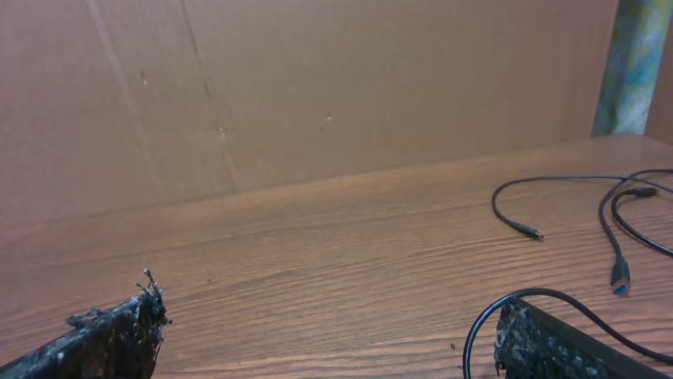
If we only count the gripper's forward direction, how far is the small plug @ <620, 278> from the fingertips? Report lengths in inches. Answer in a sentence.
For the fingertips to be even with the small plug @ <620, 278>, the arm must advance 7.2 in.
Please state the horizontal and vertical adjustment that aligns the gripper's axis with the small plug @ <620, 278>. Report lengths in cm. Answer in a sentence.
To center the small plug @ <620, 278> on the tool axis, the gripper moves 26.9 cm to the right and 13.8 cm down.
